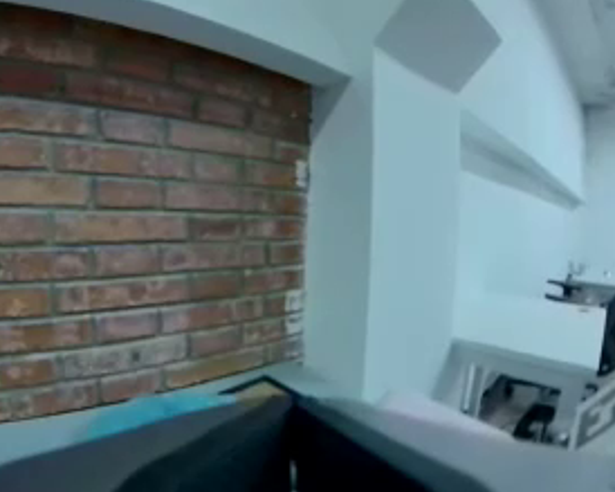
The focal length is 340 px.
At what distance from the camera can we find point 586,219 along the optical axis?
382.1 centimetres

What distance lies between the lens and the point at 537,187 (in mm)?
2412

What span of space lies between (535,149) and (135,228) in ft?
6.952

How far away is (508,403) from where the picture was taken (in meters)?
2.122

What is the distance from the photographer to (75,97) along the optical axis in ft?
1.490

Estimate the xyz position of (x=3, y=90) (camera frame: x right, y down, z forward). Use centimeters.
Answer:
(-46.3, -23.7, 37.5)

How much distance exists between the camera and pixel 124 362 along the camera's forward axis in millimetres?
550

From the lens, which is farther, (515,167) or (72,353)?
(515,167)

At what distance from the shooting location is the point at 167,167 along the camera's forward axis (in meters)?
0.578

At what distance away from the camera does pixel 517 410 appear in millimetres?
2024

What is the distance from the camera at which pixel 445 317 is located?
3.033 ft

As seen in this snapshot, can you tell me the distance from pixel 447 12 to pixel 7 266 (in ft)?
3.223

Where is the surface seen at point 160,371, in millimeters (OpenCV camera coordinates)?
(-281, 246, 598)

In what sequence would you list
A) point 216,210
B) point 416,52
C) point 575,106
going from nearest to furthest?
point 216,210 < point 416,52 < point 575,106

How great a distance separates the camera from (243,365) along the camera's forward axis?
0.729 m

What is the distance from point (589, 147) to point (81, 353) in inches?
211.31

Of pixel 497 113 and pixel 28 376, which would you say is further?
pixel 497 113

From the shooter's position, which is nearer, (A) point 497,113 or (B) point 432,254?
(B) point 432,254

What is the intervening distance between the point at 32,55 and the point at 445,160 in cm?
93.1

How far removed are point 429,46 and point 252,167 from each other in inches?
20.02

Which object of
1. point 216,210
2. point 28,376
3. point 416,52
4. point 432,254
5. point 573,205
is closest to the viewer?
point 28,376

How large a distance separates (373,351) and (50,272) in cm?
64.0

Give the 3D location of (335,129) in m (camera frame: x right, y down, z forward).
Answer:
(0.065, -0.265, 0.743)
